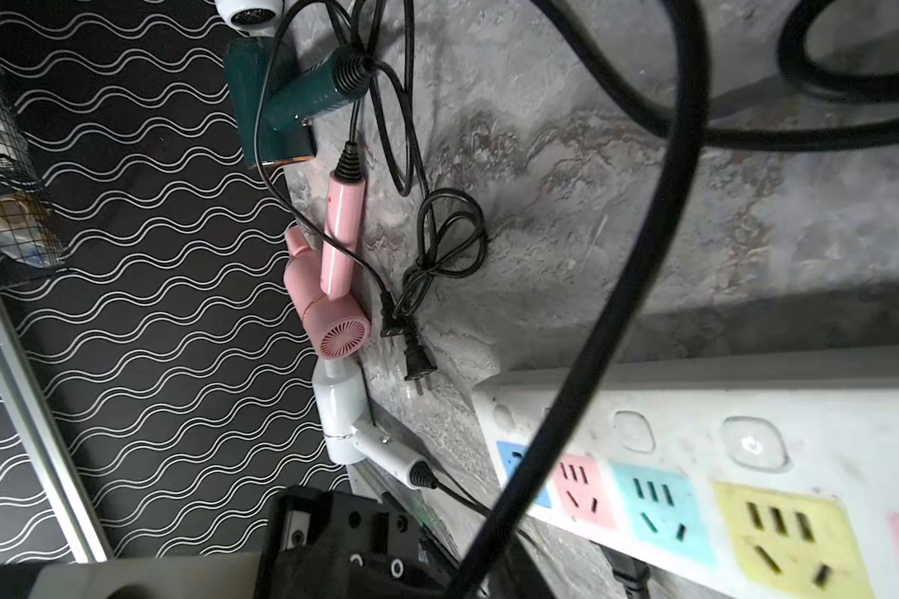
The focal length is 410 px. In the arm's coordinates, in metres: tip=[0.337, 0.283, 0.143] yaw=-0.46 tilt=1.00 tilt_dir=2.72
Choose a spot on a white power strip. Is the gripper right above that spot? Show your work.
White power strip: at (812, 481)
Where the gripper would land: (671, 390)
Gap right in the image ≈ 0.041 m
Gap up in the image ≈ -0.003 m
Image right, in the arm's axes = (cos(yaw), sin(yaw)) = (cos(-0.46), sin(-0.46)) = (0.896, -0.444)
Image up, in the arm's axes = (-sin(yaw), cos(yaw)) = (0.444, 0.896)
Move = gap right × image right + gap up × image up = 0.041 × (0.896, -0.444) + (-0.003) × (0.444, 0.896) = (0.035, -0.021) m
Target = tip + move = (0.337, 0.283) + (0.035, -0.021) = (0.372, 0.262) m
Distance to move = √(0.035² + (-0.021)²) = 0.041 m
Lined up (within 0.02 m)? 0.041 ≥ 0.02, so no
